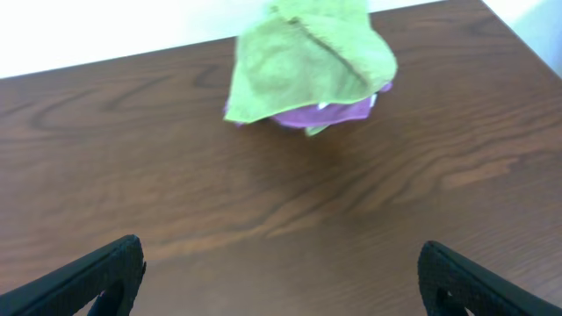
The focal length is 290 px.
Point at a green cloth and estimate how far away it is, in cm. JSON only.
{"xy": [314, 58], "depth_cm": 31.5}
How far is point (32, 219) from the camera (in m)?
0.342
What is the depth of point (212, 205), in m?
0.348
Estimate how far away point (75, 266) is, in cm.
7.2
